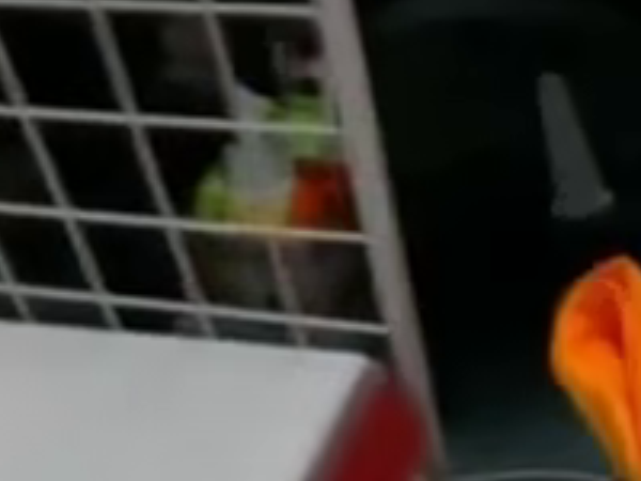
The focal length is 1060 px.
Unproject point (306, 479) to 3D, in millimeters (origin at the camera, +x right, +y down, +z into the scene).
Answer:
(-4, 95, 432)

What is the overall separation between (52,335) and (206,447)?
0.419 ft

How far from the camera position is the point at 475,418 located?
4.792 feet

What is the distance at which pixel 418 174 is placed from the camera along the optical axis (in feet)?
4.008

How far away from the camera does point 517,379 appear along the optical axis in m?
1.487

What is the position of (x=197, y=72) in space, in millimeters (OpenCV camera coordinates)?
(-216, -317, 2131)

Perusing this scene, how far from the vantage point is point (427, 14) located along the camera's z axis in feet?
3.511

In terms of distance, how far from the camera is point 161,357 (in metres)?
0.516

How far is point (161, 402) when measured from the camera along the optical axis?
19.27 inches

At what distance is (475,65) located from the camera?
112.6cm

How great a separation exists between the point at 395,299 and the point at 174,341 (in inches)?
4.38

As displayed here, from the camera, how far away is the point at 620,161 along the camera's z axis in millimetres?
1180

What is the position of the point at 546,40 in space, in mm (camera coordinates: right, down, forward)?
(234, -208, 1079)

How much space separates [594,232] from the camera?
1235 millimetres
